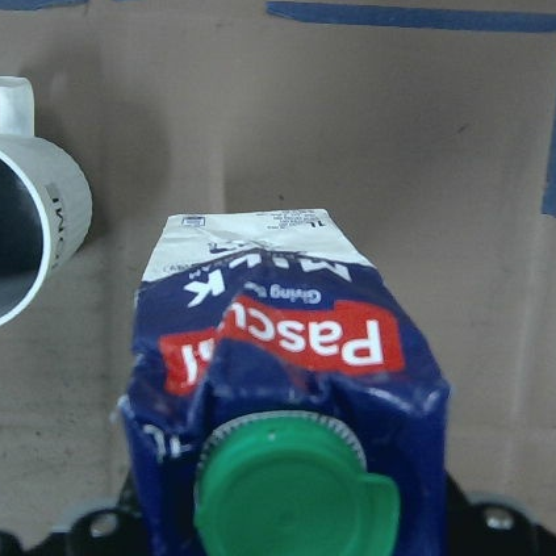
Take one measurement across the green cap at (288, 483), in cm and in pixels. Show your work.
Actual span ≈ 3.6 cm
Opposite edges: (197, 483), (393, 483)
Span in the image = 393 − 197 = 196 px
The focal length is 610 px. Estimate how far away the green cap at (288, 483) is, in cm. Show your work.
Depth = focal length × actual span / span in the image = 610 × 3.6 / 196 = 11.2 cm
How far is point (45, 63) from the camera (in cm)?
32.3
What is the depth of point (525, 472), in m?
0.38
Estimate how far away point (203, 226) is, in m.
0.25
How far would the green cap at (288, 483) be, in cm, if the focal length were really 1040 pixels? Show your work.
Depth = focal length × actual span / span in the image = 1040 × 3.6 / 196 = 19.1 cm
